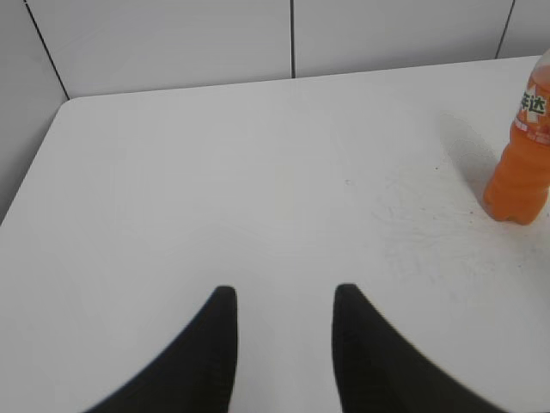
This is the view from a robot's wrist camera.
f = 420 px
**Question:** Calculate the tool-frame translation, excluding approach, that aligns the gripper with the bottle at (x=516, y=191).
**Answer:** right: 25.4 centimetres, down: 8.7 centimetres

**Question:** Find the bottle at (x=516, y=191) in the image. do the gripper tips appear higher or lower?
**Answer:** lower

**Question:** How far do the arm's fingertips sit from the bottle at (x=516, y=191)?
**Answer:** 42.5 centimetres

